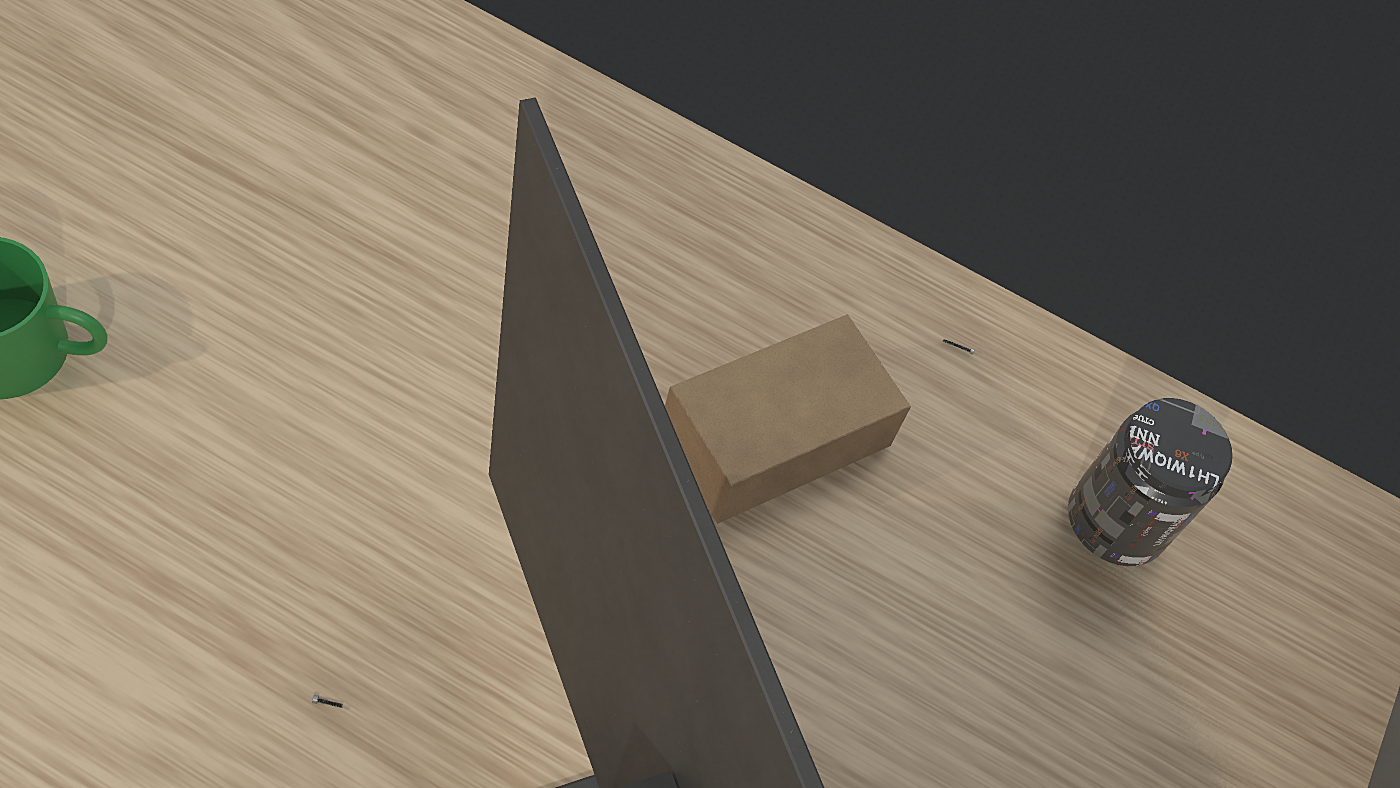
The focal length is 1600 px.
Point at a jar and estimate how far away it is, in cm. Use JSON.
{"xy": [1150, 481], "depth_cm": 111.2}
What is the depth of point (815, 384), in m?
1.177
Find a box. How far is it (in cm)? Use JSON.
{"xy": [785, 416], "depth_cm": 115.9}
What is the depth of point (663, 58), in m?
2.500
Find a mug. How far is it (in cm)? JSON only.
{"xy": [40, 331], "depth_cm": 110.8}
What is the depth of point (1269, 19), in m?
2.756
